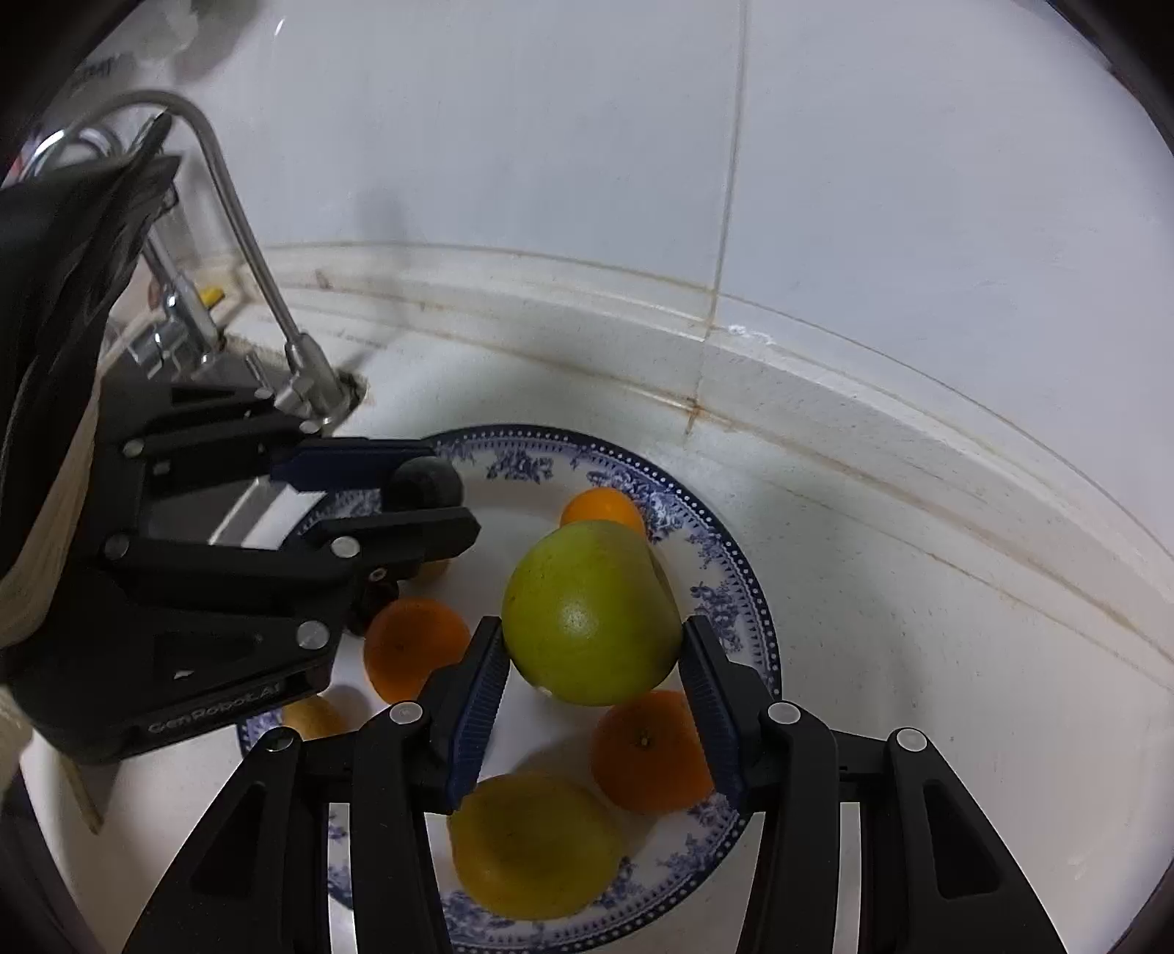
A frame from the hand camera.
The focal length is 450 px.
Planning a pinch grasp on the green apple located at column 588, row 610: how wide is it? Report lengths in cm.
4.3
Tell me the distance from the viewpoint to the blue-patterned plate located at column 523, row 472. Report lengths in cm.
20.1
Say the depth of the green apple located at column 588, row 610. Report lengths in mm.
99
